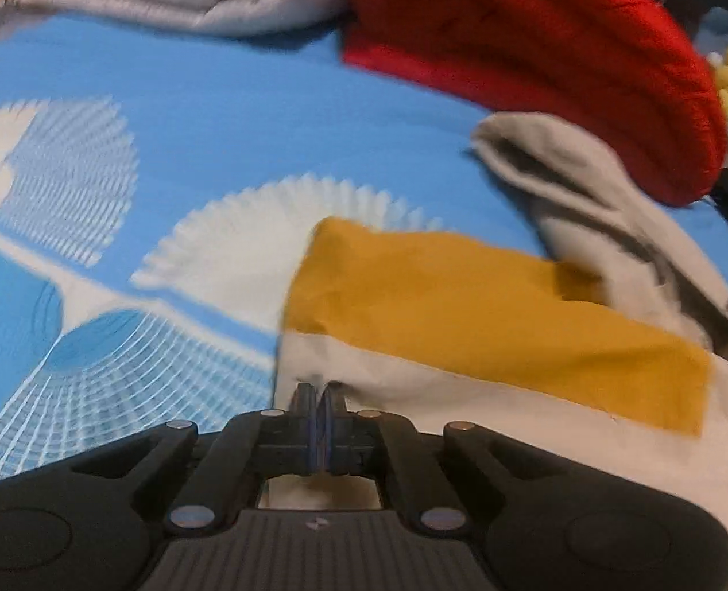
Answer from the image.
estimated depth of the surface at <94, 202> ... 230 millimetres
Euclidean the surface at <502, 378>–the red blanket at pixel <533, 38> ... 394 millimetres
